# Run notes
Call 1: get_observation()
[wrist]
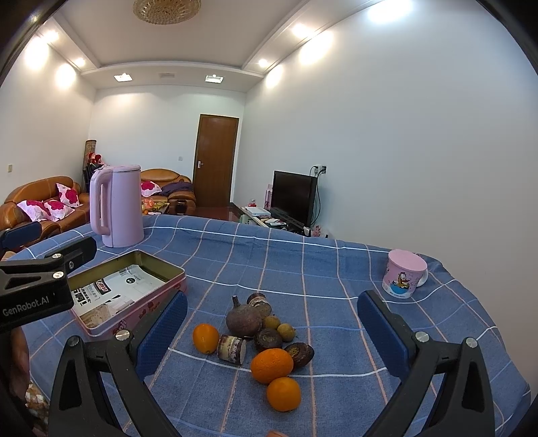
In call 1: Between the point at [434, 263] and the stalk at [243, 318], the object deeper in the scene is the point at [434, 263].
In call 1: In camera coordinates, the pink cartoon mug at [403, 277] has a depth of 14.6 inches.
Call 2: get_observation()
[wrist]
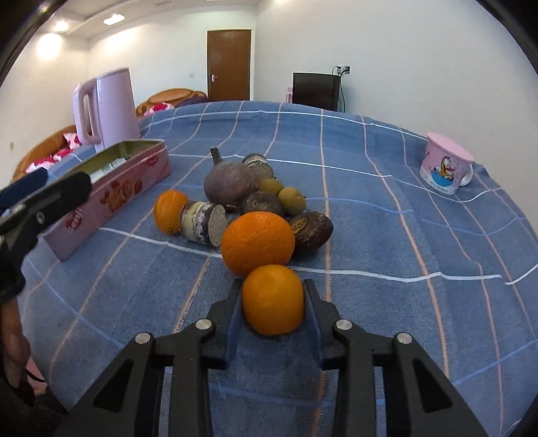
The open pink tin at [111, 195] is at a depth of 7.0 inches.
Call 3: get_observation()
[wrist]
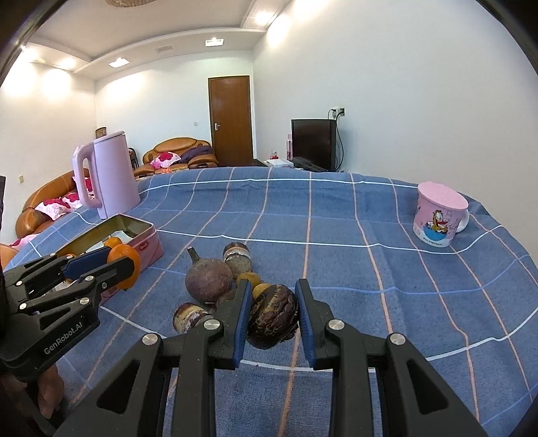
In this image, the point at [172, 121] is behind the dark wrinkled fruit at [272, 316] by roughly 130.7 inches.
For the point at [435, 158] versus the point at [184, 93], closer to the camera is the point at [435, 158].
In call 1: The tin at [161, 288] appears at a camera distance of 10.4 inches.
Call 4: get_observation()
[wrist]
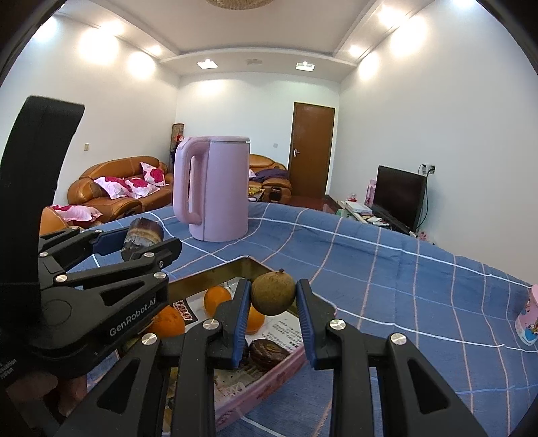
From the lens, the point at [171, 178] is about 120.2 inches away.
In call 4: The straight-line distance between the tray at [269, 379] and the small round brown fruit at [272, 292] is 3.1 inches.
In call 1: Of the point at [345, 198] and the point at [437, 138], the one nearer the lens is the point at [437, 138].
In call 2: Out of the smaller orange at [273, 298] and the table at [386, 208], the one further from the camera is the table.
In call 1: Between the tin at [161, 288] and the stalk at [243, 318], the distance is 5.1 inches.
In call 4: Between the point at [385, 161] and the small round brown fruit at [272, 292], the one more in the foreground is the small round brown fruit at [272, 292].
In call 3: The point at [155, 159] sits 117.9 inches from the camera.
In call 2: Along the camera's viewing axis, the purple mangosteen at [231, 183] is 6.7 inches out.
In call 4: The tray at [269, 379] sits 4.9 inches from the camera.
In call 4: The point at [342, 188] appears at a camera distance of 137.5 inches.
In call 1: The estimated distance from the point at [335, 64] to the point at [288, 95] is 36.9 inches.
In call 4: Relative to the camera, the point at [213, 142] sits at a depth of 13.6 inches.
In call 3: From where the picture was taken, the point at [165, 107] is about 127.2 inches away.
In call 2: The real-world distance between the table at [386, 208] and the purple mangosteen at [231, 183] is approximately 6.5 inches.
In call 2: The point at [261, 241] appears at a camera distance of 4.6 inches.
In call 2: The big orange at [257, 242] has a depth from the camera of 4.5 inches.
